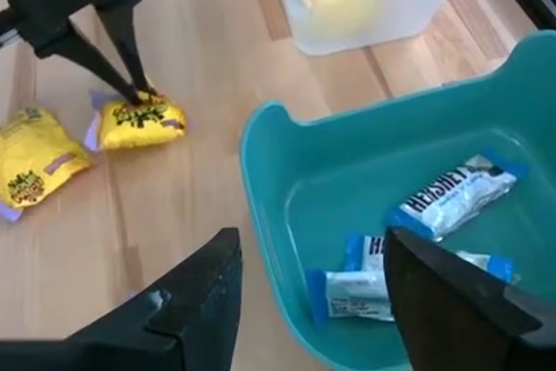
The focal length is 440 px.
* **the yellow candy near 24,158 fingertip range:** 27.2 centimetres.
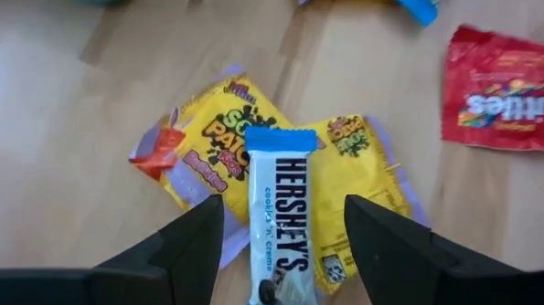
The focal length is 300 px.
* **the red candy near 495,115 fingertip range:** 14.9 centimetres.
